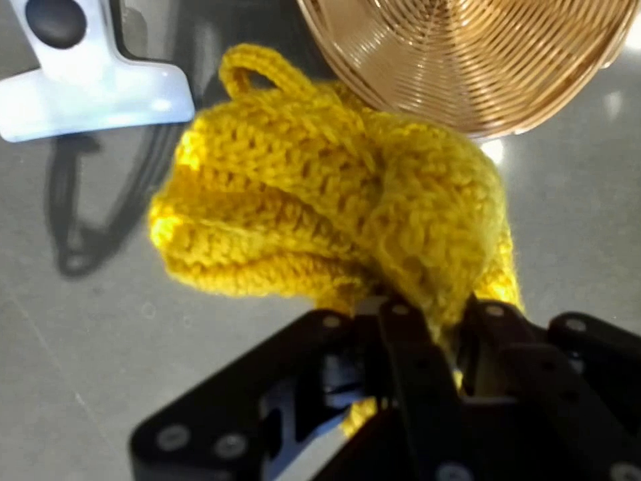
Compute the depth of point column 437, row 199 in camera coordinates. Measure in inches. 5.4 in
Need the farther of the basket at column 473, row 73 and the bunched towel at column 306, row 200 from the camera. The basket
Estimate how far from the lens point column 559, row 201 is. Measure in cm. 28.0 cm
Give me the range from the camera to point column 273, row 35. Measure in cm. 24.1 cm
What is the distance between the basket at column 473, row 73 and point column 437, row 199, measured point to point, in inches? 5.5 in
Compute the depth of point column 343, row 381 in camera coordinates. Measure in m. 0.119 m
